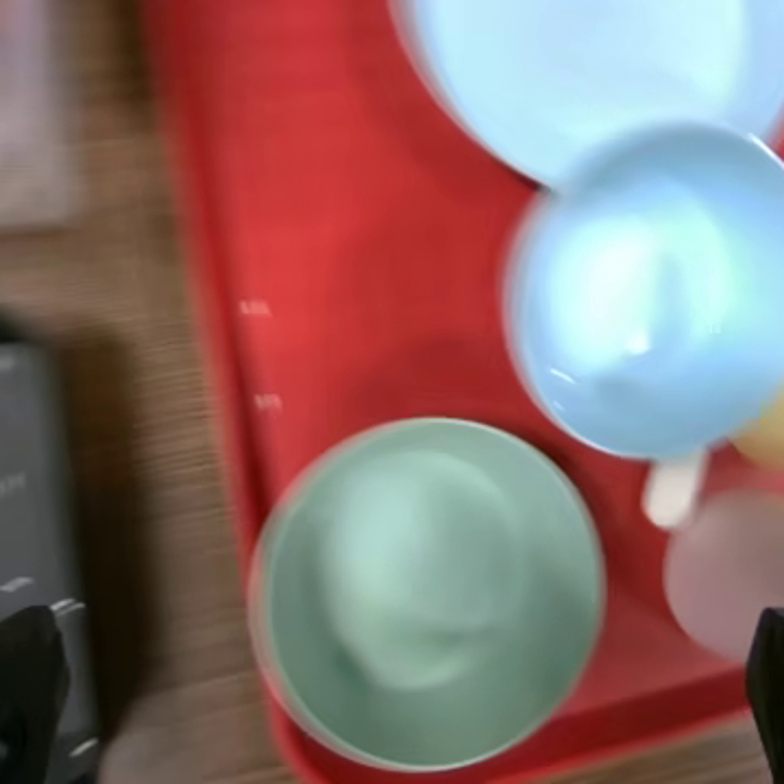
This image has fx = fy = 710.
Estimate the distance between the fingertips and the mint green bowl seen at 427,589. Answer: 0.19 metres
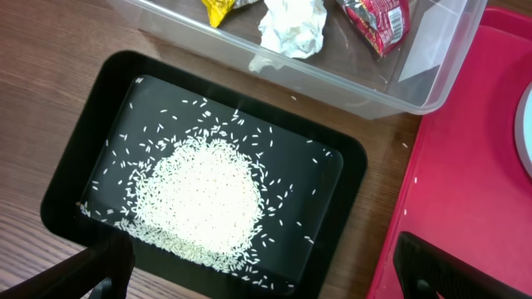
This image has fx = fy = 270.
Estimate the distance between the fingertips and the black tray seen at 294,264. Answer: 0.21 metres
